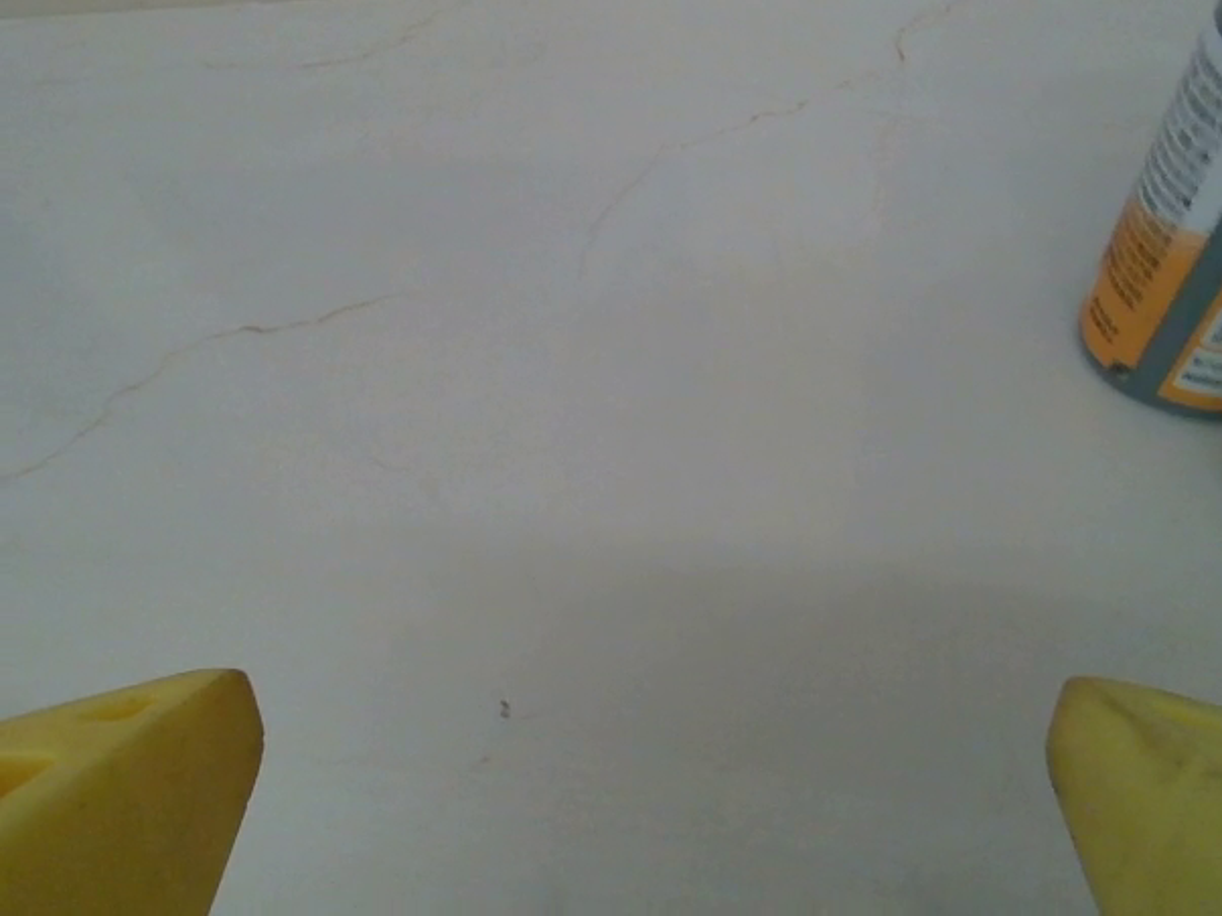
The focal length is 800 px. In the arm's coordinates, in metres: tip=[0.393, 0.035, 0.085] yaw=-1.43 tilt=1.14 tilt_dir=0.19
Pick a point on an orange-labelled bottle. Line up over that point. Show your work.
Orange-labelled bottle: pixel (1196, 248)
Going straight down, the gripper lands at: (697, 842)
Error right in the picture ≈ 0.108 m
Error up in the picture ≈ 0.097 m
Picture right, in the arm's axes = (cos(yaw), sin(yaw)) = (cos(-1.43), sin(-1.43)) = (0.140, -0.990)
Picture up, in the arm's axes = (-sin(yaw), cos(yaw)) = (0.990, 0.140)
Move = error right · picture right + error up · picture up = 0.108 · (0.140, -0.990) + 0.097 · (0.990, 0.140) = (0.111, -0.093) m
Target = tip + move = (0.393, 0.035) + (0.111, -0.093) = (0.504, -0.058) m
Distance to move = √(0.111² + (-0.093)²) = 0.145 m
Lined up before the move (within 0.02 m)? 0.145 ≥ 0.02, so no
